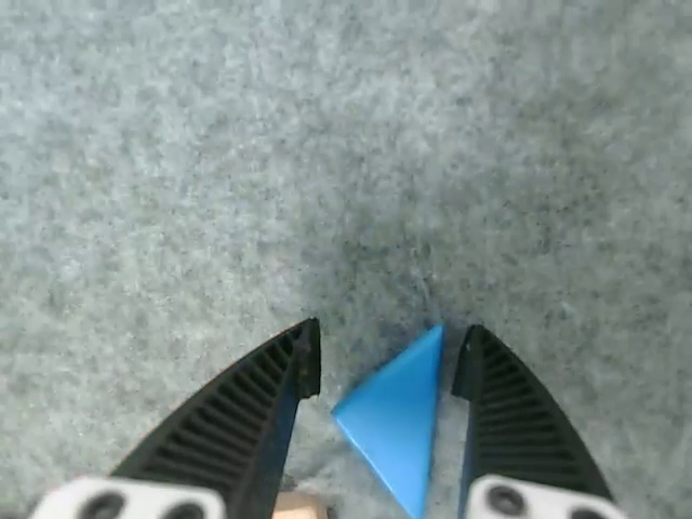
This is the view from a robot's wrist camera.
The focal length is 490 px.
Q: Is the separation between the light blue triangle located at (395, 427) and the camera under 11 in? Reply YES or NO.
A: YES
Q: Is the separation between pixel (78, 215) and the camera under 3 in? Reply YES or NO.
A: NO
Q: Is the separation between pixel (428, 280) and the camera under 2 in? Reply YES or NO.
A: NO
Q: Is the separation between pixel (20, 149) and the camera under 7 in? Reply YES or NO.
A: YES
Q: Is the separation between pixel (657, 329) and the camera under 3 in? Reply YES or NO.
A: NO
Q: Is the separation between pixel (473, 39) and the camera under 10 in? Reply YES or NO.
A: YES
